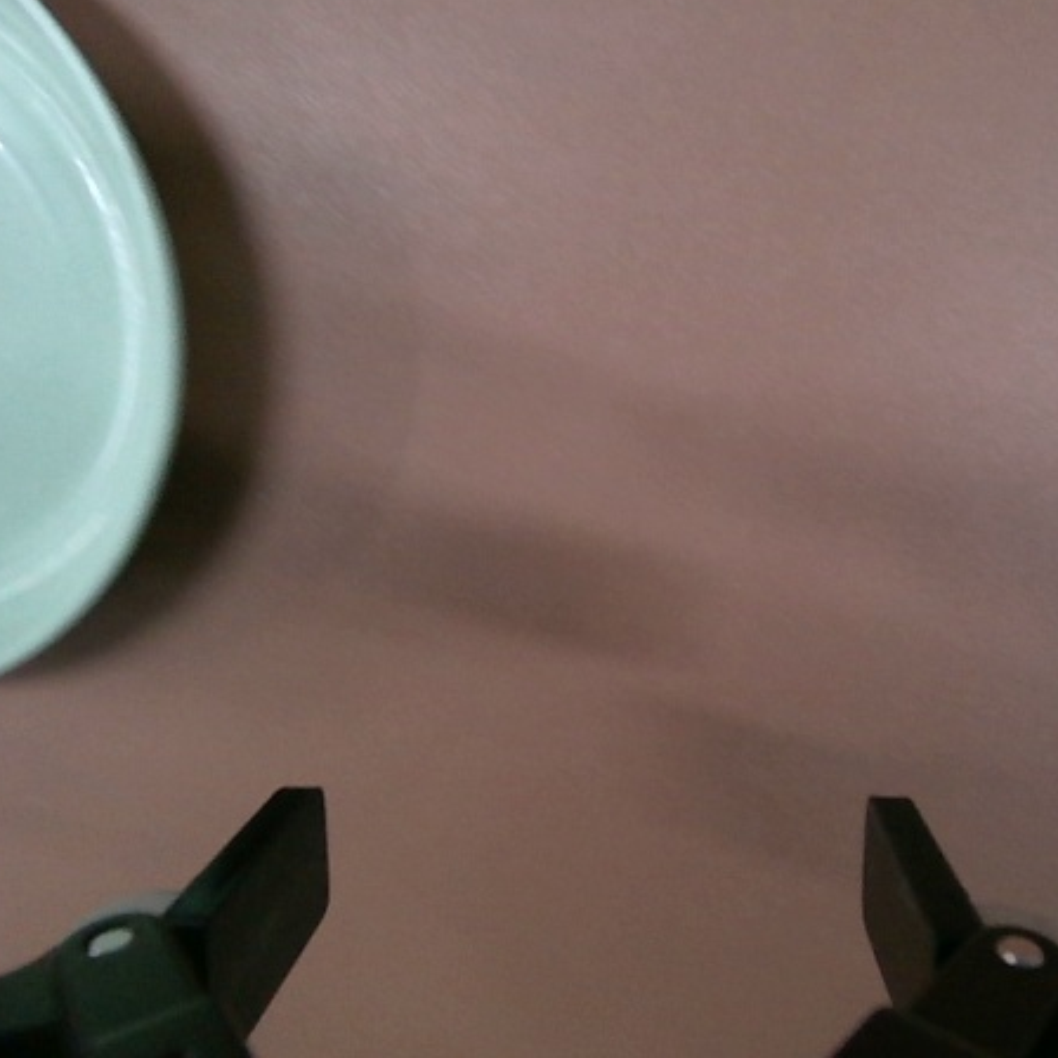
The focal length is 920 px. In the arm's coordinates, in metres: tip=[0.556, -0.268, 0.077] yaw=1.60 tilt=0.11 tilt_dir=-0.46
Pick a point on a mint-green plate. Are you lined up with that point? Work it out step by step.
Mint-green plate: at (36, 315)
Where the gripper would land: (631, 678)
Gap right in the image ≈ -0.146 m
Gap up in the image ≈ 0.098 m
Image right, in the arm's axes = (cos(yaw), sin(yaw)) = (cos(1.60), sin(1.60)) = (-0.029, 1.000)
Image up, in the arm's axes = (-sin(yaw), cos(yaw)) = (-1.000, -0.029)
Move = gap right × image right + gap up × image up = -0.146 × (-0.029, 1.000) + 0.098 × (-1.000, -0.029) = (-0.094, -0.149) m
New position = tip + move = (0.556, -0.268) + (-0.094, -0.149) = (0.462, -0.417) m
Length of the move = √((-0.094)² + (-0.149)²) = 0.176 m
Lined up (within 0.02 m)? 0.176 ≥ 0.02, so no
